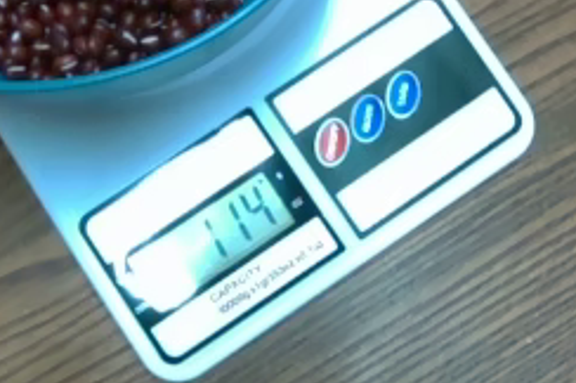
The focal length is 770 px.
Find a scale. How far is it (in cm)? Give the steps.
Location: (230, 183)
Edges: (69, 249), (454, 0)
Apparent span = √((454 - 69)² + (249 - 0)²) = 459 px
Physical span ≈ 15.1 cm
Distance from the camera = focal length · physical span / apparent span = 770 · 15.1 / 459 = 25.3 cm
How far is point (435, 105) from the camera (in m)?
0.254
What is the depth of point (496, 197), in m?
0.265
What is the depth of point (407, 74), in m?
0.255
